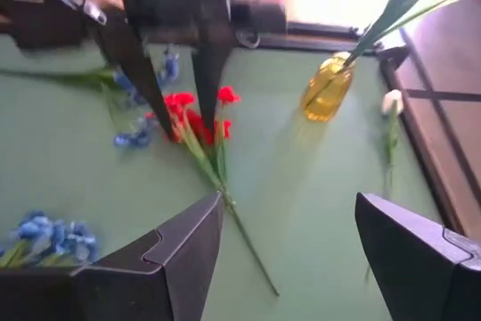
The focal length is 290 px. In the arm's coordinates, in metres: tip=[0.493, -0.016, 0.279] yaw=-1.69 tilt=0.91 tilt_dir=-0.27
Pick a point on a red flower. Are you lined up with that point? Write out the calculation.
Red flower: at (228, 97)
Going straight down, the gripper lands at: (234, 291)
Offset right in the image ≈ -0.029 m
Offset up in the image ≈ 0.271 m
Image right, in the arm's axes = (cos(yaw), sin(yaw)) = (cos(-1.69), sin(-1.69)) = (-0.119, -0.993)
Image up, in the arm's axes = (-sin(yaw), cos(yaw)) = (0.993, -0.119)
Move = offset right * image right + offset up * image up = -0.029 * (-0.119, -0.993) + 0.271 * (0.993, -0.119) = (0.273, -0.003) m
Goal = tip + move = (0.493, -0.016) + (0.273, -0.003) = (0.766, -0.019) m
Length of the move = sqrt(0.273^2 + (-0.003)^2) = 0.273 m
Lined up (within 0.02 m)? 0.273 >= 0.02, so no
